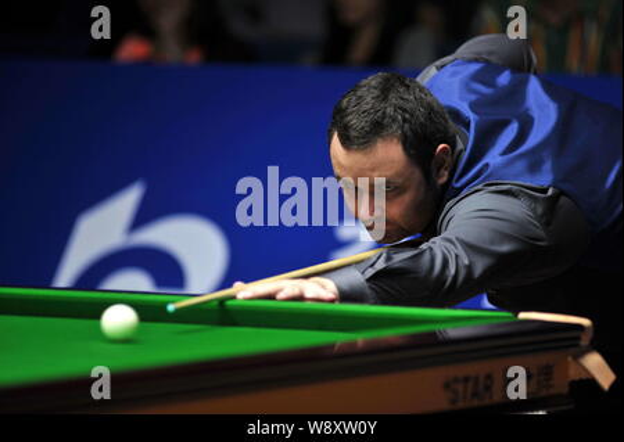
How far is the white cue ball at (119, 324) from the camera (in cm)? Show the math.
Edge pixels: (99, 322), (139, 322)
Physical size ~ 7.5 cm
Apparent size = 139 - 99 = 40 px
Focal length ~ 2300 px
Depth = focal length * physical size / apparent size = 2300 * 7.5 / 40 = 431.2 cm
